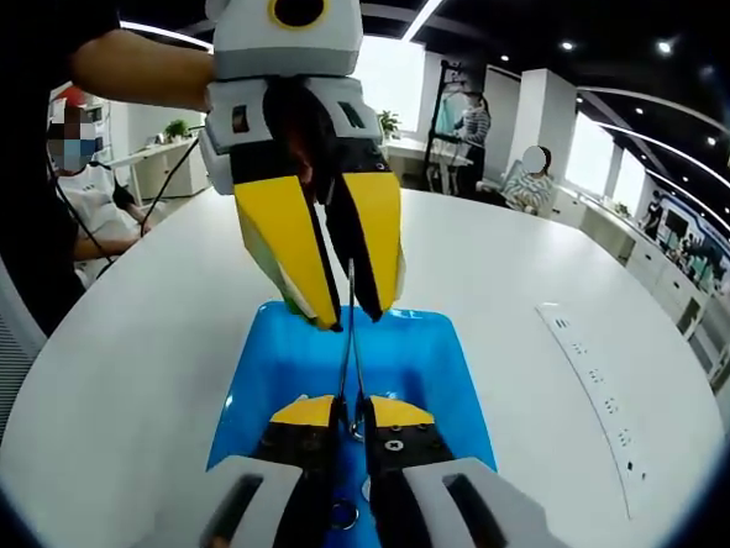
pixel (515, 390) z-depth - 17.5 centimetres.
lens-to-pixel (355, 121) distance - 10.1 centimetres.
nearer of pixel (329, 440) and pixel (427, 337) - Pixel (329, 440).
depth of pixel (393, 163) - 262.1 centimetres.
pixel (418, 421) camera distance - 8.3 centimetres.
camera range to pixel (520, 135) - 315.8 centimetres.
